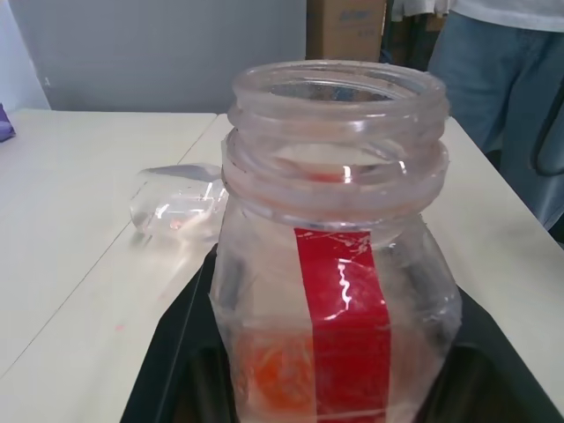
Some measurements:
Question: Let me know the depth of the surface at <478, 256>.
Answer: 291 mm

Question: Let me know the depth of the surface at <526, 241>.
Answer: 308 mm

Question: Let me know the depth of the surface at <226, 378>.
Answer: 63 mm

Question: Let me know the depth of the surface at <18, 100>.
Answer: 688 mm

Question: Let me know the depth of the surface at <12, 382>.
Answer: 213 mm

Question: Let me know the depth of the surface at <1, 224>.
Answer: 355 mm

